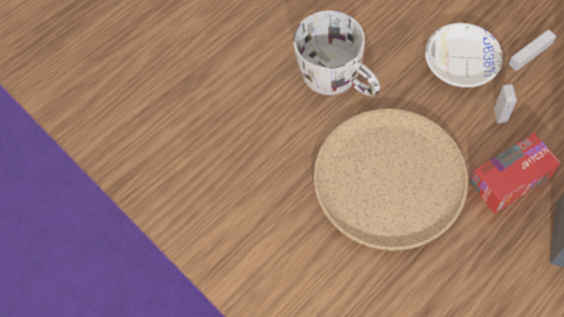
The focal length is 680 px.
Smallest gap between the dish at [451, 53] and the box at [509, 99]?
3 cm
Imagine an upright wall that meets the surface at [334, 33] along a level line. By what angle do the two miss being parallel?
7°
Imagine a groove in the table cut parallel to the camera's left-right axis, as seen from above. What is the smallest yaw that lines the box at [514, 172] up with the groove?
31°
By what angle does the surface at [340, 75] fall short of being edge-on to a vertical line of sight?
3°
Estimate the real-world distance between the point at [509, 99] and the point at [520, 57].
9 cm
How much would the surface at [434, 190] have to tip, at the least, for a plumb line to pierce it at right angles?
0°
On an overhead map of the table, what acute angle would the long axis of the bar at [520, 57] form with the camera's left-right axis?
37°
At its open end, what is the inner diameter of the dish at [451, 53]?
9 cm
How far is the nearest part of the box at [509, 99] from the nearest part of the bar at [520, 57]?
6 cm
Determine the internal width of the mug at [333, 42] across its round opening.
8 cm
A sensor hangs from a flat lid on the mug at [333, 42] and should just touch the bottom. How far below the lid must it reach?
6 cm
